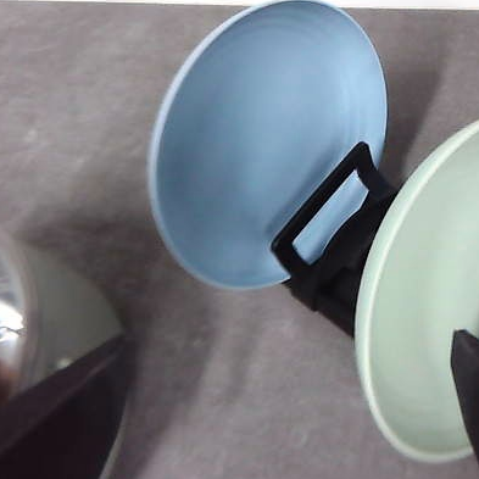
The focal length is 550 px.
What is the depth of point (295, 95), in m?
0.393
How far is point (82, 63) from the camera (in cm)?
64.2
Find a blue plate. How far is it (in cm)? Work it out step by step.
Location: (279, 89)
Edge pixels: (172, 252), (352, 20)
Size in the image = sqrt((352 - 172)**2 + (252 - 20)**2) = 294 px
Actual size ~ 19.5 cm
Distance = focal length * actual size / size in the image = 550 * 19.5 / 294 = 36.5 cm
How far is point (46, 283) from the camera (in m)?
0.357
